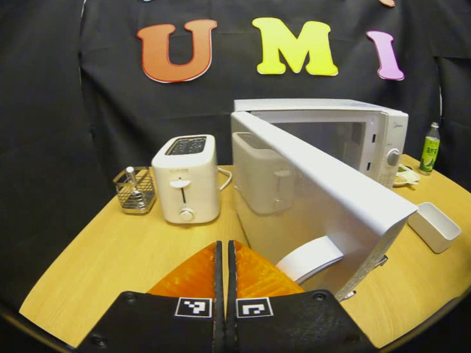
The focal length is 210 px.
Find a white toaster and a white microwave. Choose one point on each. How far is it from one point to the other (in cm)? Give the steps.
White toaster: pixel (184, 162), depth ≈ 36.3 cm
White microwave: pixel (354, 128), depth ≈ 44.2 cm
Offset across the image ≈ 39.9 cm
Depth offset = 44.2 - 36.3 = 7.9 cm
Total distance = sqrt(offset across the image^2 + depth offset^2) = sqrt(39.9^2 + 7.9^2) = 40.7 cm
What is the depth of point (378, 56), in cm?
66.0
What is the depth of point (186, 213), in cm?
38.9
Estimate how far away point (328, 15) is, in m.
0.64
